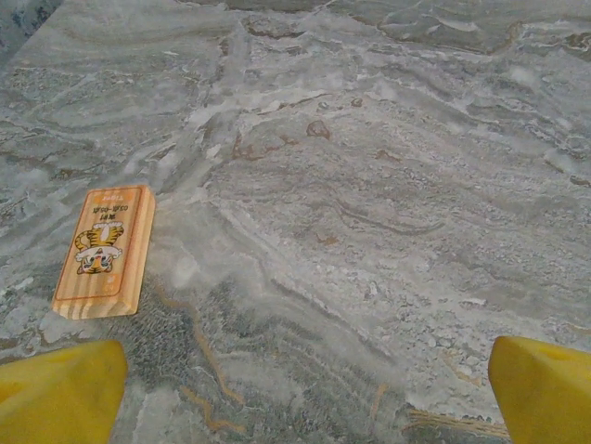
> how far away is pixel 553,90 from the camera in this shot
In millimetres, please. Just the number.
223
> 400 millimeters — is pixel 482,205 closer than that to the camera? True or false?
true
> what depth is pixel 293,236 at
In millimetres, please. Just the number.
172
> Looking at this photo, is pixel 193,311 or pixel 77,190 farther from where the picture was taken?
pixel 77,190
